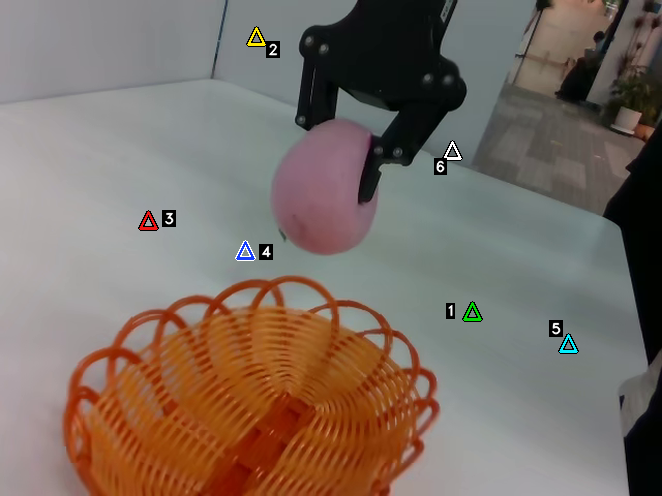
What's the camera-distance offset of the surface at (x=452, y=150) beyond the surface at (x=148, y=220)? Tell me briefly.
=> 142 mm behind.
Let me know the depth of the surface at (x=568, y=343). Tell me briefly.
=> Approximately 168 mm.
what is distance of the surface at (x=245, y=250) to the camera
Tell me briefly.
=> Approximately 169 mm.
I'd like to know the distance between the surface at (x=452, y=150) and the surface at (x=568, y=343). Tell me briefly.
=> About 163 mm apart.
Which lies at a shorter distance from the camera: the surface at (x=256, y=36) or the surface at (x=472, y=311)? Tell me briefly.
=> Pretty sure it's the surface at (x=472, y=311).
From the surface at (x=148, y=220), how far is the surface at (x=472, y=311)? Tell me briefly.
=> That's roughly 91 mm.
